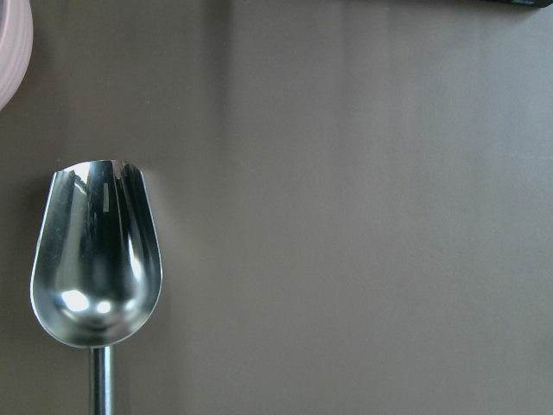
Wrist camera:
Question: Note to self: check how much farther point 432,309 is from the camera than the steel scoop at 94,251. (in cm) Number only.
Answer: 5.9

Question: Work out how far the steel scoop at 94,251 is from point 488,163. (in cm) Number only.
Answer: 36.3

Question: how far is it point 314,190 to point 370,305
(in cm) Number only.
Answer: 12.0

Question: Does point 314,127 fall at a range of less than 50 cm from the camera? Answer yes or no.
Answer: yes

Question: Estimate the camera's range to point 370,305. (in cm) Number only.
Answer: 37.4

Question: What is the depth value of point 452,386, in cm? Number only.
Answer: 38.5

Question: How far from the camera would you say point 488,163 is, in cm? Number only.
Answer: 38.3

